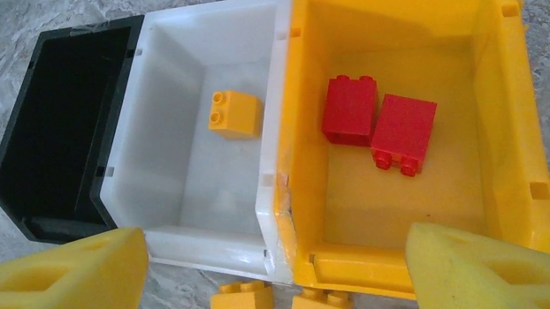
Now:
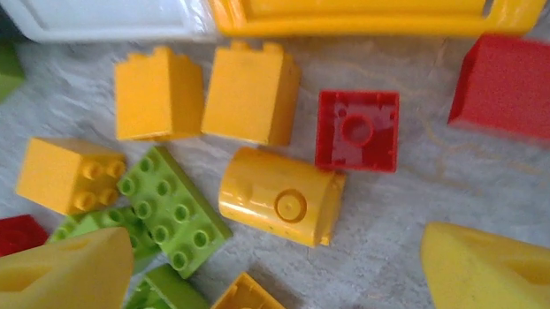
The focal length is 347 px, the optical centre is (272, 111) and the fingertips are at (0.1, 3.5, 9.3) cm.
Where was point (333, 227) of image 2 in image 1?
out of view
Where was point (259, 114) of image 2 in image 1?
out of view
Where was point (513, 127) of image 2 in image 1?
out of view
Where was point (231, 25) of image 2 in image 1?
[306, 282]
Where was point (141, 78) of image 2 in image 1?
[231, 307]
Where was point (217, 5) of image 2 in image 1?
[296, 271]
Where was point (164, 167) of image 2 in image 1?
out of view
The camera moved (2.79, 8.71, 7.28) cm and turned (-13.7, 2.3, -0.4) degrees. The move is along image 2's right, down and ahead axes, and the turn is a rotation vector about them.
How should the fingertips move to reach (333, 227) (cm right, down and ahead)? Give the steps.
Match in image 1: out of view, so can't triangulate
Estimated depth ≈ 15.0 cm
Right of the camera = (x - centre x) * depth / focal length = (333 - 272) * 15.0 / 347 = 2.6 cm
Down from the camera = (y - centre y) * depth / focal length = (227 - 111) * 15.0 / 347 = 5.0 cm
From the fingertips = (right, down, depth) - fingertips = (2.6, 5.0, 15.0) - (0.1, 3.5, 9.3) = (2.5, 1.5, 5.7) cm
Would the fingertips close on that exact spot? no
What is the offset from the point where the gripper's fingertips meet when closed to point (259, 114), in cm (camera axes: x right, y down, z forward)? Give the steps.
Match in image 1: out of view, so can't triangulate
Estimated depth ≈ 14.3 cm
Right of the camera = (x - centre x) * depth / focal length = (259 - 272) * 14.3 / 347 = -0.5 cm
Down from the camera = (y - centre y) * depth / focal length = (114 - 111) * 14.3 / 347 = 0.1 cm
From the fingertips = (right, down, depth) - fingertips = (-0.5, 0.1, 14.3) - (0.1, 3.5, 9.3) = (-0.6, -3.4, 5.0) cm
Would the fingertips close on that exact spot? no
